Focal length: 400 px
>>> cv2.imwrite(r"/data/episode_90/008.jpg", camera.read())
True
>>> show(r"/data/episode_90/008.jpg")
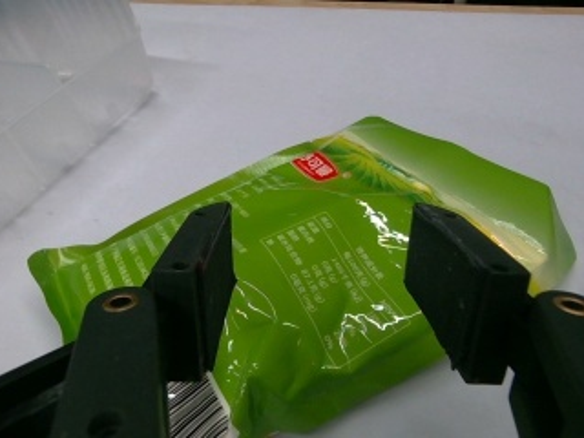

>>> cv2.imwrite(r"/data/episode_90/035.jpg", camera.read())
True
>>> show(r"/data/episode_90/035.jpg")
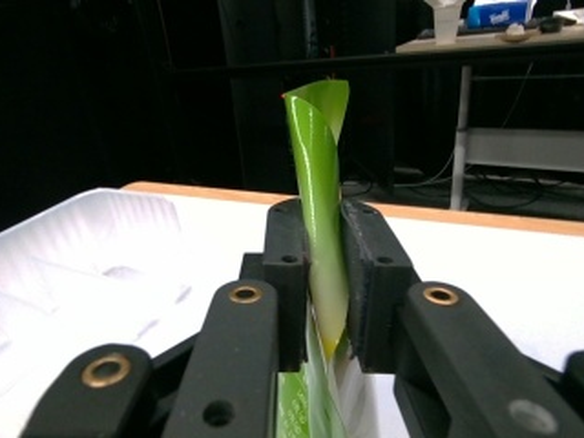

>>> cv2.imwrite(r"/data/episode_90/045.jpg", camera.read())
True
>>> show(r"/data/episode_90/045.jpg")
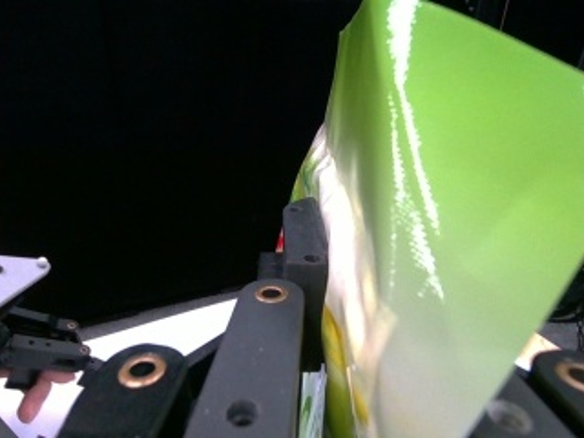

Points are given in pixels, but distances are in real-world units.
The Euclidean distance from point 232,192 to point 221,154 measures 11.6cm.
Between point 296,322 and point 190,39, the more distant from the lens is point 190,39.
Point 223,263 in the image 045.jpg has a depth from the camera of 118.3cm.
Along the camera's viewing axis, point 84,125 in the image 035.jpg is 131.5cm out.
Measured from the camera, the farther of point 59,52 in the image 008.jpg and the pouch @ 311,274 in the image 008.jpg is point 59,52 in the image 008.jpg.
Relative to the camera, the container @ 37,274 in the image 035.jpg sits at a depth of 37.7cm.
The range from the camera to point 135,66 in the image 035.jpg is 142.0cm.
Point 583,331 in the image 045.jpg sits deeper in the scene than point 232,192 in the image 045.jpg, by 25.4cm.
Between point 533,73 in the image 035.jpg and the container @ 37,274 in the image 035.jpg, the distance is 167.5cm.
